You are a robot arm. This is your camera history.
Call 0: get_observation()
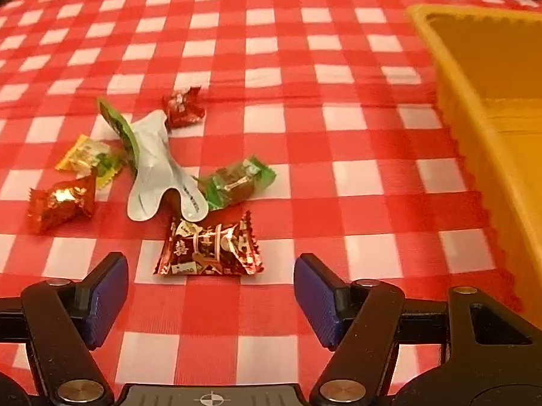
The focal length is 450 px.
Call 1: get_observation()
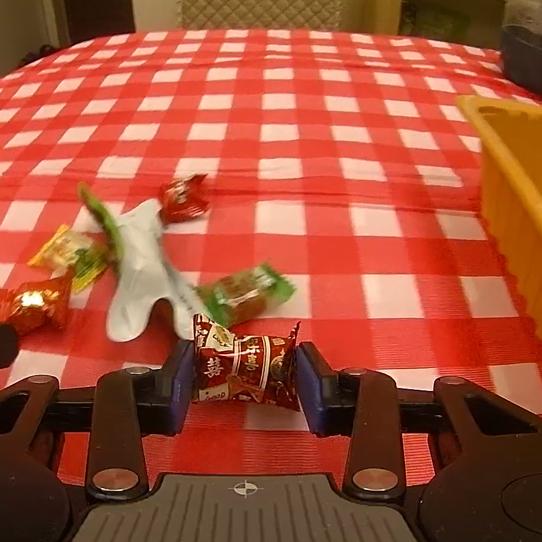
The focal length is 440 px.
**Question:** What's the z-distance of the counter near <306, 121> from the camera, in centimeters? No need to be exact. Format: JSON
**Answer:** {"answer_cm": 34}

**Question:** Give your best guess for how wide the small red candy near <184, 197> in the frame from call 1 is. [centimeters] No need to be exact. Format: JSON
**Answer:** {"answer_cm": 3}

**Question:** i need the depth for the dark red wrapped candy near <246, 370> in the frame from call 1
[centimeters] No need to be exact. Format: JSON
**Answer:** {"answer_cm": 14}

